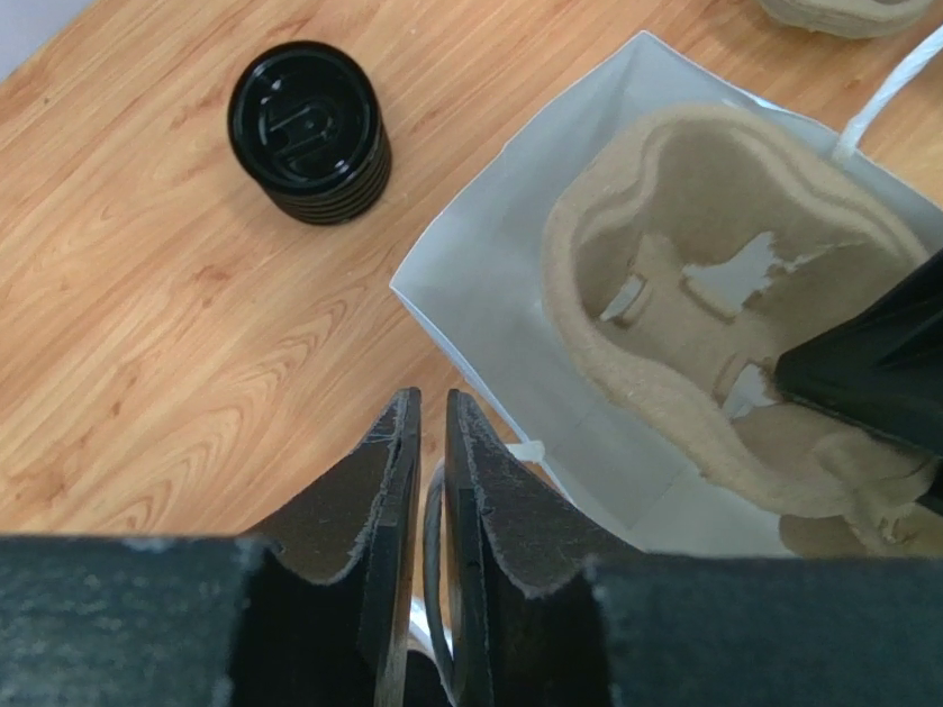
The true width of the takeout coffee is 90 mm.
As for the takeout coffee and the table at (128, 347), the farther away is the table.
